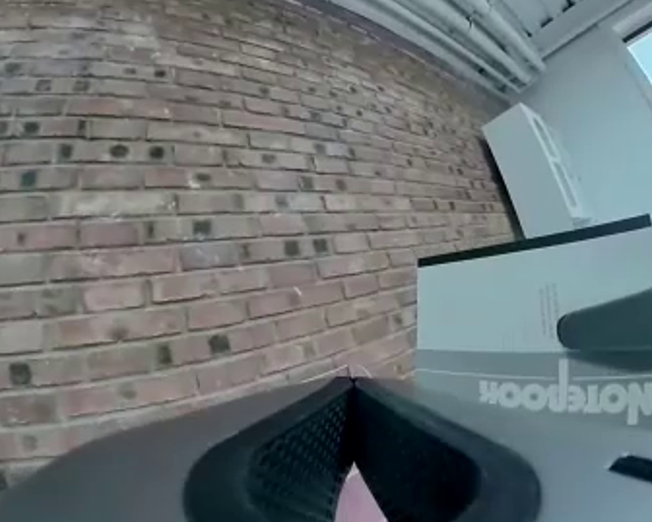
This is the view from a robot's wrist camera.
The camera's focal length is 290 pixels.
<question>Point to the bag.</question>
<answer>No bag in view, so I can't say.</answer>
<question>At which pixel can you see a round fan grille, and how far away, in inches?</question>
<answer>This photo doesn't show any round fan grille.</answer>
